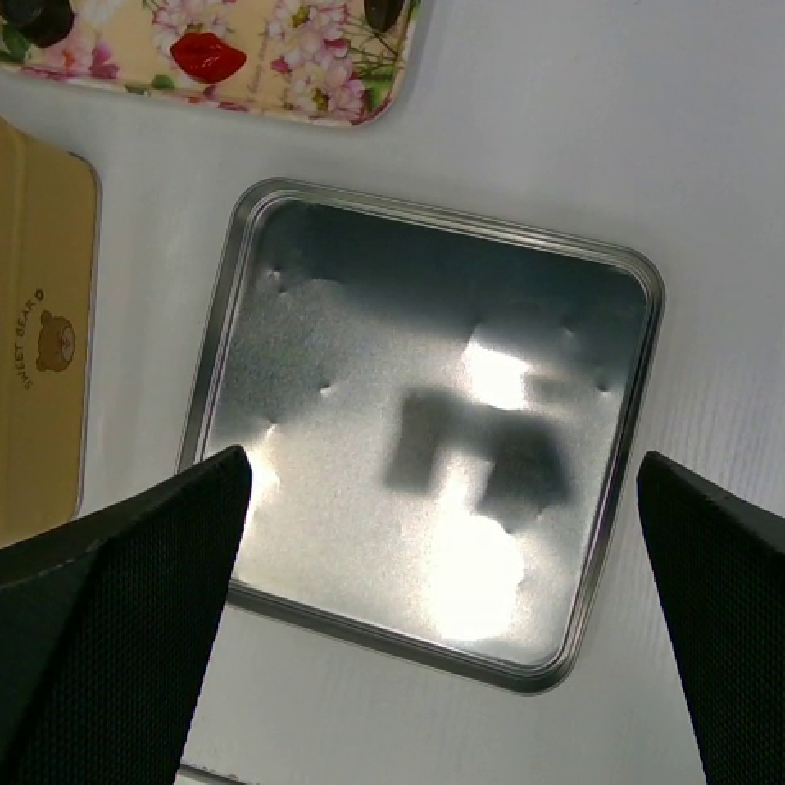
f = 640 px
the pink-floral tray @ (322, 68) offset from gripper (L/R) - Left 2 inches.
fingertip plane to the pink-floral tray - 8 inches.
